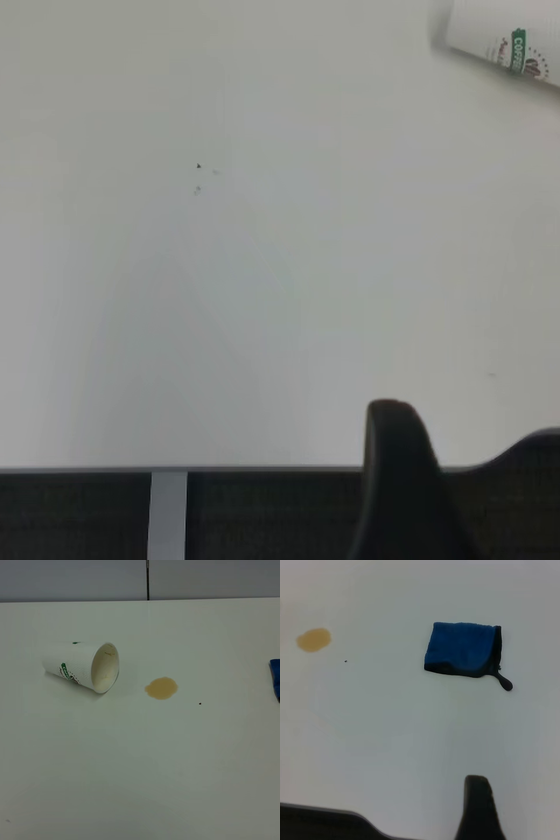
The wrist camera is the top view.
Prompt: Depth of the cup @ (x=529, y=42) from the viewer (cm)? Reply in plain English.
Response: Looking through the camera, the cup @ (x=529, y=42) is about 56.1 cm away.

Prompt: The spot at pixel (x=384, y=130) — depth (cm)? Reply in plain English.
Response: The depth of the spot at pixel (x=384, y=130) is 58.5 cm.

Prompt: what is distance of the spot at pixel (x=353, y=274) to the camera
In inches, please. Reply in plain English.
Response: The range from the camera to the spot at pixel (x=353, y=274) is 20.6 in.

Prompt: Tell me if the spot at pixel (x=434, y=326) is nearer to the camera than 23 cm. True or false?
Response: false

